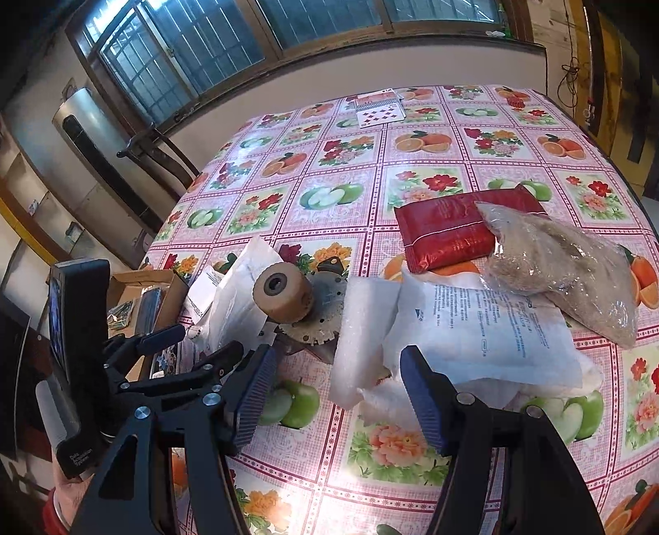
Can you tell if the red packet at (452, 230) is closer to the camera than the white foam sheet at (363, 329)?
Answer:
no
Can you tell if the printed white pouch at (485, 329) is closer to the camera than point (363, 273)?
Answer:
yes
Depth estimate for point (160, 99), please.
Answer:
123.8 centimetres
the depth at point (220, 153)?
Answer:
52.8 centimetres
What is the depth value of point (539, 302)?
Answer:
14.9 centimetres
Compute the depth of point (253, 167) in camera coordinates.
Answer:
45.2 centimetres
